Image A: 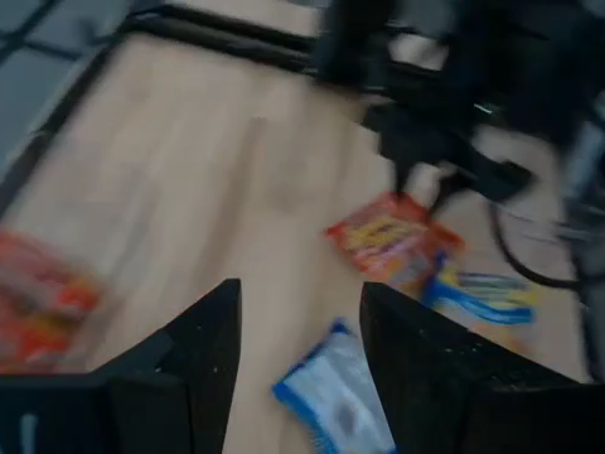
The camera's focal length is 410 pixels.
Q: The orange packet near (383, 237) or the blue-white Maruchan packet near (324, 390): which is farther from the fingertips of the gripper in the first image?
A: The orange packet.
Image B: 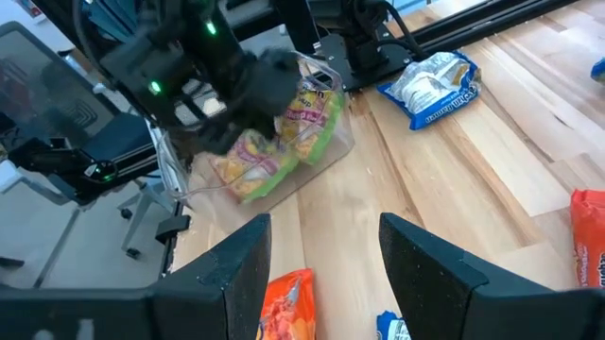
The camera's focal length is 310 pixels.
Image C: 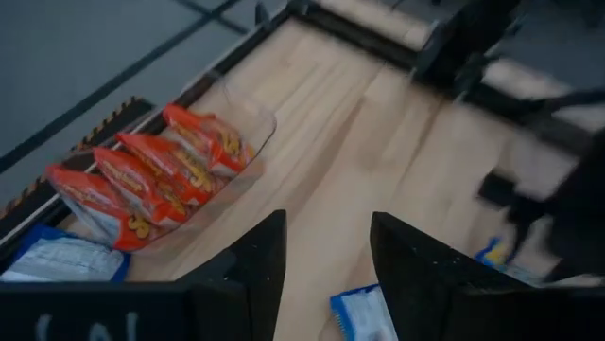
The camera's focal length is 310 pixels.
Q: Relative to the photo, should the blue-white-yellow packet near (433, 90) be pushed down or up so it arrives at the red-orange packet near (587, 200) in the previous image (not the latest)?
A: Down.
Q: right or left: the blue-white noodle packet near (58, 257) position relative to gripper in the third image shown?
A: Left.
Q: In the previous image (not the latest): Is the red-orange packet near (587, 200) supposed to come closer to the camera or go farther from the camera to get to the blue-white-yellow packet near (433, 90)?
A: Farther.
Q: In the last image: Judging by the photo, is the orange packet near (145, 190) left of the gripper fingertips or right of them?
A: Left.
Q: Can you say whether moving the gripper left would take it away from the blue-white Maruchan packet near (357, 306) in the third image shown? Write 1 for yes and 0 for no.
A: 1
